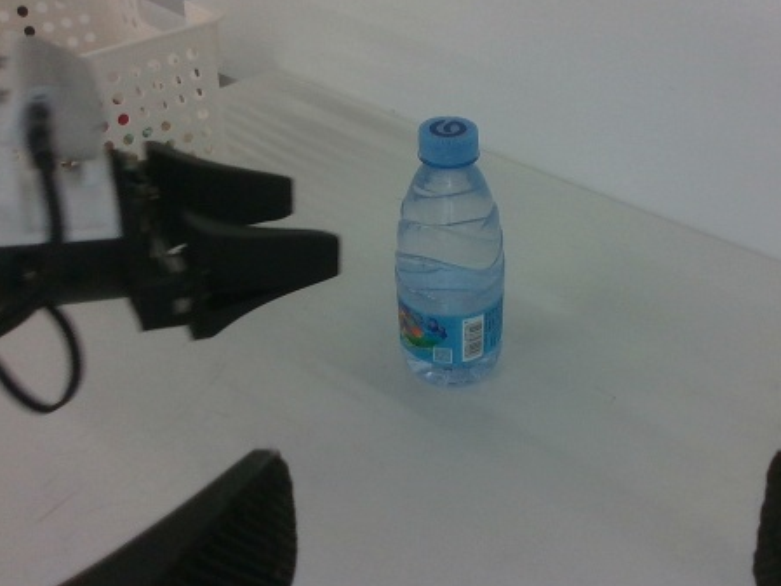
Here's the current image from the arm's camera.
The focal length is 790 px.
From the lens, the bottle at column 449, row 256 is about 43.1 centimetres away.
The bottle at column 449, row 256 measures 6.1 centimetres across.
